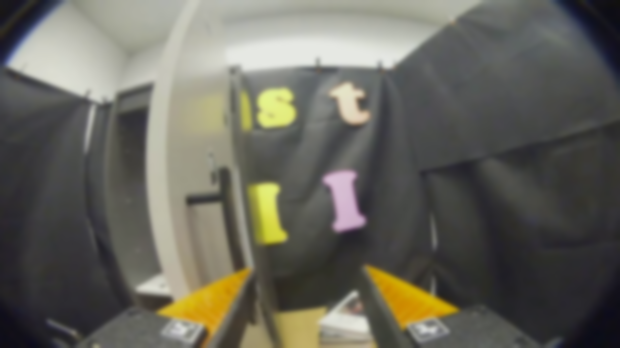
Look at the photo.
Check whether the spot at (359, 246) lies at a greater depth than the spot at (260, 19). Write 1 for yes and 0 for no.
0
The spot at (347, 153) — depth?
30.0 cm
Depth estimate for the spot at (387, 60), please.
33.0 cm
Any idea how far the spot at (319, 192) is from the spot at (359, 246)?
9.9 cm
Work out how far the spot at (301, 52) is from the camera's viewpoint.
32.6 cm
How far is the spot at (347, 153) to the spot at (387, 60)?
21.7 cm
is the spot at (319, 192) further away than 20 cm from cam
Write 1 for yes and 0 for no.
1
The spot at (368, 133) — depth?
30.2 cm
